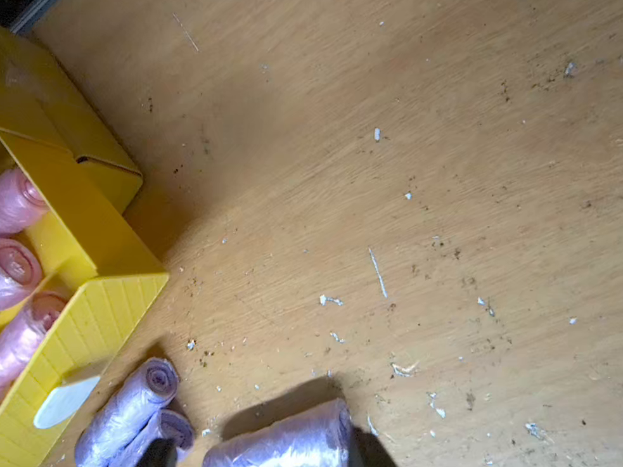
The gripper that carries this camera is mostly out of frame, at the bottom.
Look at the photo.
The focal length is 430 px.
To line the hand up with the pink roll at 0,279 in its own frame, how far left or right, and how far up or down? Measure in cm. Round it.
left by 17 centimeters; down by 7 centimeters
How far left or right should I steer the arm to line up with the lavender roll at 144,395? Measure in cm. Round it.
left by 8 centimeters
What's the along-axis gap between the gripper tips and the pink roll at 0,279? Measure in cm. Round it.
17 centimeters
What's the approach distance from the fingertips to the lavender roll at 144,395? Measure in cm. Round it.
17 centimeters
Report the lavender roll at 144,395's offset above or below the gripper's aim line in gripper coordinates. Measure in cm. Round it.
down by 17 centimeters
